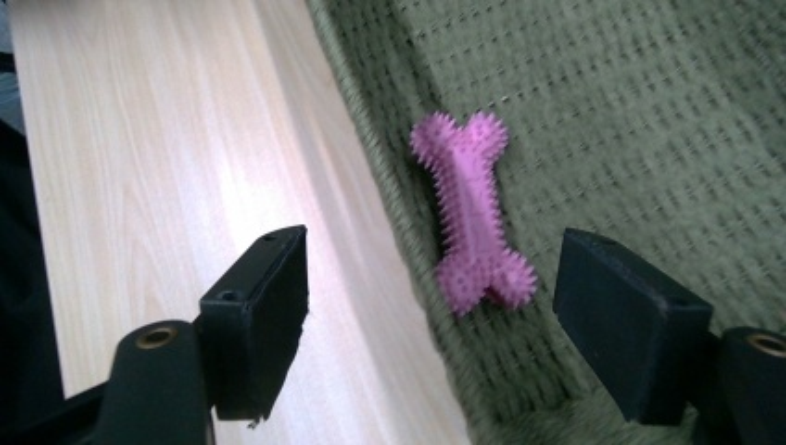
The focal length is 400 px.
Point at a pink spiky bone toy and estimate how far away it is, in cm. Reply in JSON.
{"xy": [484, 267], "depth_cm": 21.4}
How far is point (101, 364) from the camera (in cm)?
26.4
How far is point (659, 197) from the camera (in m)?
0.243
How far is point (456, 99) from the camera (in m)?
0.275
